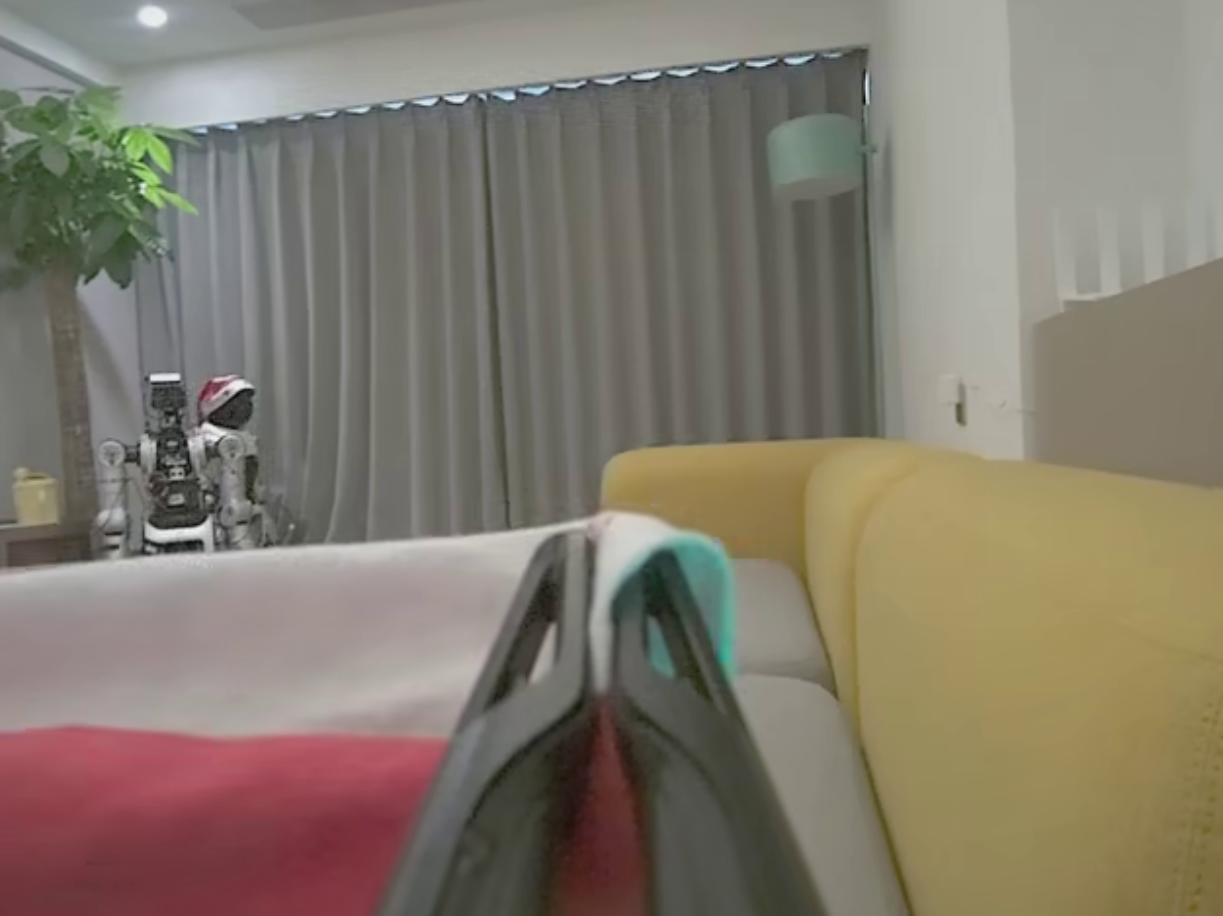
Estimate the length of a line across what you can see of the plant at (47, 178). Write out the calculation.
Real size ≈ 62.1 cm
Endpoints: (45, 88), (51, 270)
Apparent size = sqrt((51 - 45)^2 + (270 - 88)^2) = 182 px
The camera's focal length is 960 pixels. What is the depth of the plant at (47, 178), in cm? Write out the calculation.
Depth = focal length * real size / apparent size = 960 * 62.1 / 182 = 327.6 cm
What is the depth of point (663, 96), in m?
3.821
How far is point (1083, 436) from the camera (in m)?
1.438
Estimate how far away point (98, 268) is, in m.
3.348
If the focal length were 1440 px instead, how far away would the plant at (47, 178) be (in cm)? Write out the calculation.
Depth = focal length * real size / apparent size = 1440 * 62.1 / 182 = 491.3 cm
